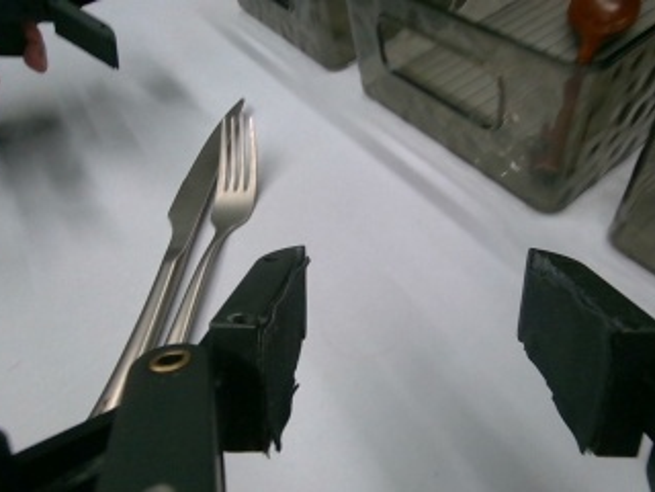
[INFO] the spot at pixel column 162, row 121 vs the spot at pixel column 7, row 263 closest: the spot at pixel column 7, row 263
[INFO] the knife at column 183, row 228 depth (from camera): 23.9 cm
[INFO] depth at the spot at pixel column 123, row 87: 35.2 cm
